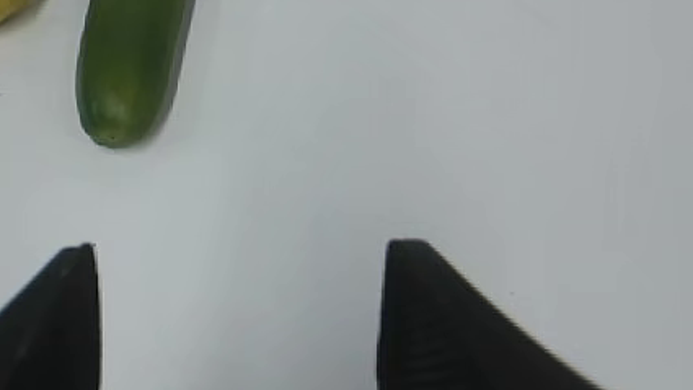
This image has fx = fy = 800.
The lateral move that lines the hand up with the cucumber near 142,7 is 4.3 centimetres left.
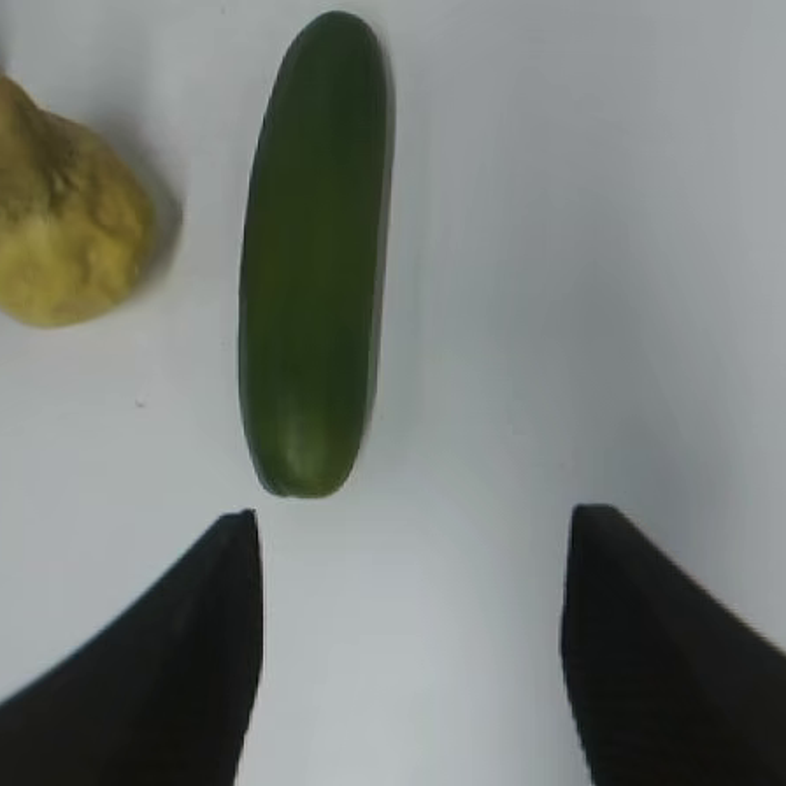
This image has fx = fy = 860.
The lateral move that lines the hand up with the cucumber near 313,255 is 3.0 centimetres left.
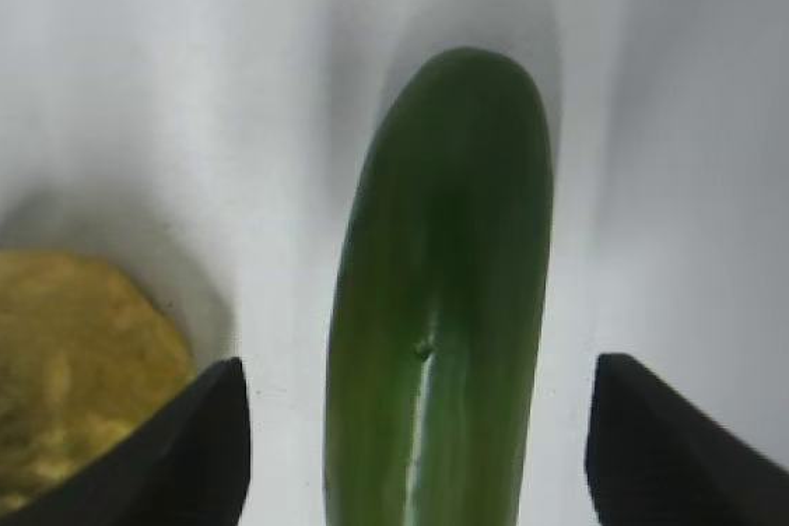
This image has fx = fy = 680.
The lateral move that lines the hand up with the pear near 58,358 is 7.3 centimetres left.
